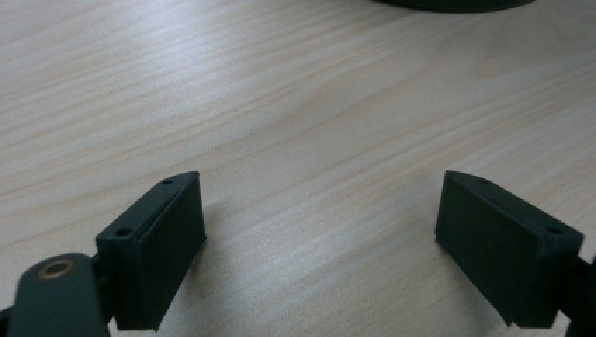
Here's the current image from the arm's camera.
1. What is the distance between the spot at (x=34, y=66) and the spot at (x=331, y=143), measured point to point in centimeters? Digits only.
14.3
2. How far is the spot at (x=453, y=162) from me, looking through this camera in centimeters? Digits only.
11.6
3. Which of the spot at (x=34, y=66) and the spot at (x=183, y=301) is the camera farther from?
spot at (x=34, y=66)
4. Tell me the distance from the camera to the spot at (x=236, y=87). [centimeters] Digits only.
13.4
